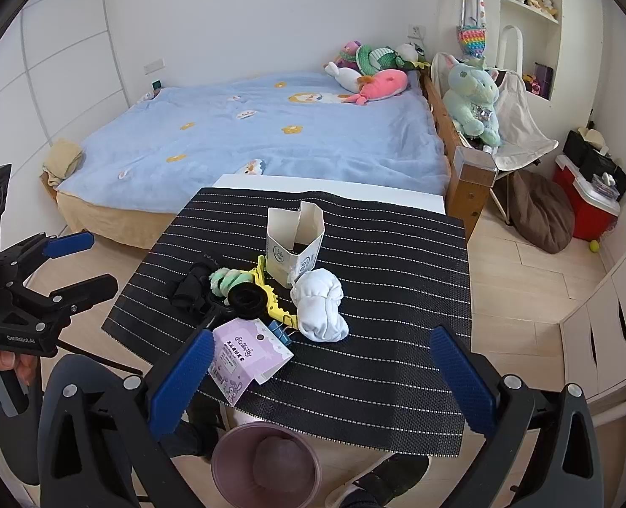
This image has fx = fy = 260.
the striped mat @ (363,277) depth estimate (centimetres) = 27.6
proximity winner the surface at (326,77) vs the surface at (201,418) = surface at (201,418)
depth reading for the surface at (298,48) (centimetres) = 115.0
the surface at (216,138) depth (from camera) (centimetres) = 76.8
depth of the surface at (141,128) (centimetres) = 104.1
